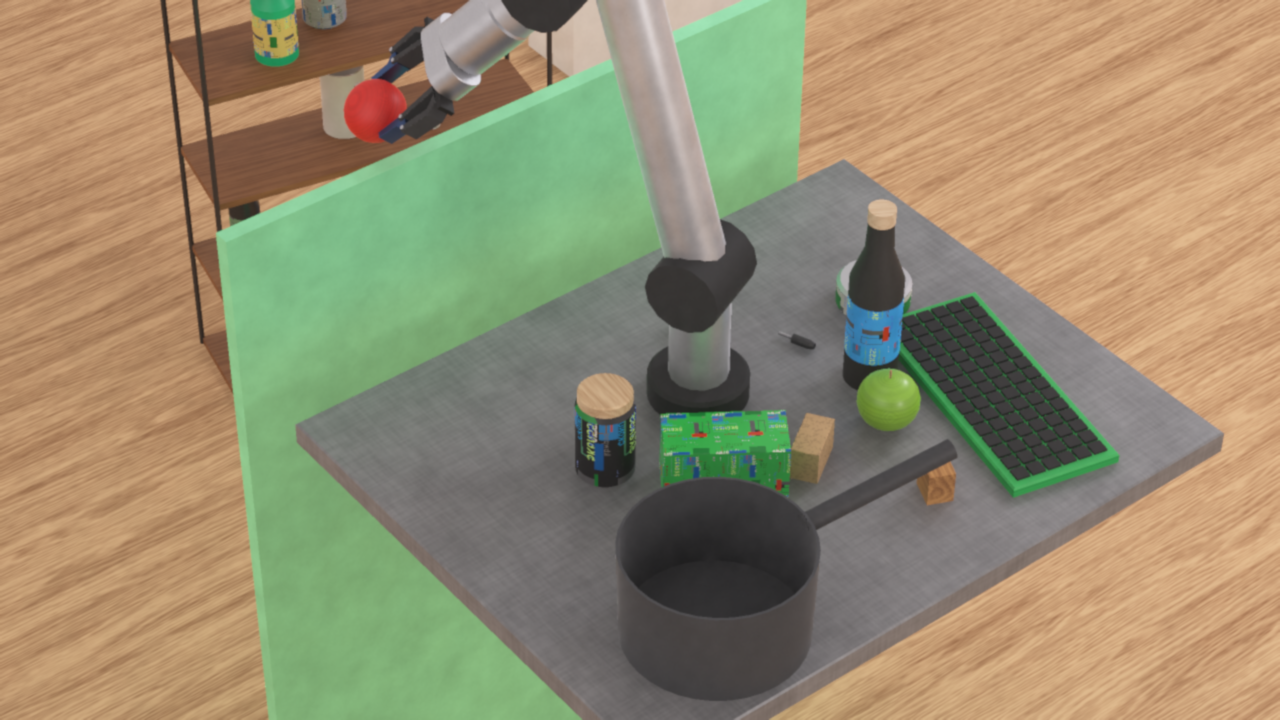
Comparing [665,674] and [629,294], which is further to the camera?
[629,294]

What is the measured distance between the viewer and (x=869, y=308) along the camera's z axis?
3150mm

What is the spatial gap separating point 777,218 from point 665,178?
46.9cm

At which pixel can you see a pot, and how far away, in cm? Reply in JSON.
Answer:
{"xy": [730, 574], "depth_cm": 300.7}

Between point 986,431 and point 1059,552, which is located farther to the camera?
point 1059,552

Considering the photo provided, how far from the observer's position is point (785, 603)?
2.82m

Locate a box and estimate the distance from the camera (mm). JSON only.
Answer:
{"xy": [811, 448], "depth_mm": 3097}

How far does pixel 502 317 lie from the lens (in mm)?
3454

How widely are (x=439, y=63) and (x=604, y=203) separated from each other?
1.354 ft

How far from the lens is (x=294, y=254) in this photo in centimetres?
318.0

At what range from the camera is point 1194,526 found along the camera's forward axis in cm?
440.5

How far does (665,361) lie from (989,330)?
0.37 meters

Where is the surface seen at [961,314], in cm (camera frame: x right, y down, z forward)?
(35.9, -5.1, 330.3)

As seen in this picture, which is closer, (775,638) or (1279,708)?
(775,638)

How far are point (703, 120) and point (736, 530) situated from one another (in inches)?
26.76

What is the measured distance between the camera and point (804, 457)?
3096 millimetres

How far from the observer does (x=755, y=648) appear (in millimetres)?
2839

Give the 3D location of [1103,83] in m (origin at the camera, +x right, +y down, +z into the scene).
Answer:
(0.825, -0.492, 5.268)

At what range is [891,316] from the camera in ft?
10.37
